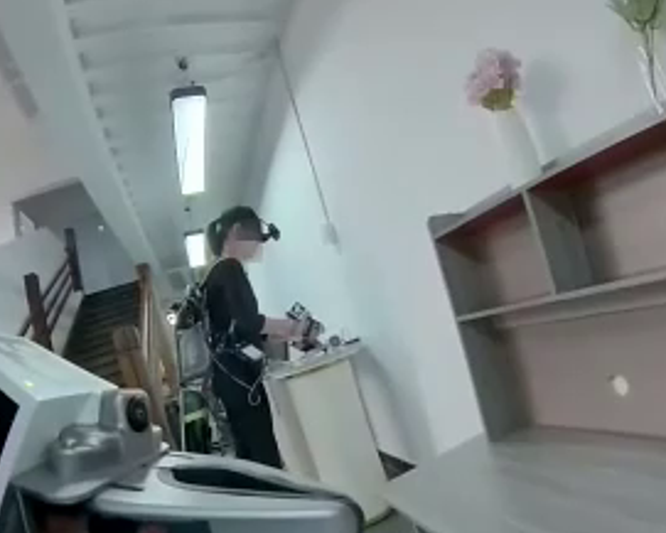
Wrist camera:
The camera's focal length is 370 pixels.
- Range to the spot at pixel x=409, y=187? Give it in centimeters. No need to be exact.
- It's 126 cm away.
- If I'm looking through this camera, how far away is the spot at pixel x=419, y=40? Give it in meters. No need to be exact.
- Estimated at 1.07 m.
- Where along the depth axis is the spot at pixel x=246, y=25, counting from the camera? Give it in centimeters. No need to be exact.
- I'd estimate 203 cm.
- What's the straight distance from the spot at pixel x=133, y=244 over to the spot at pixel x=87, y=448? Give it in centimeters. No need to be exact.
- Just about 437 cm.
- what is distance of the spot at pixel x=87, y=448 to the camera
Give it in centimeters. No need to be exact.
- Around 13 cm.
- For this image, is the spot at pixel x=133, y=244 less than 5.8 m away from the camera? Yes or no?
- yes
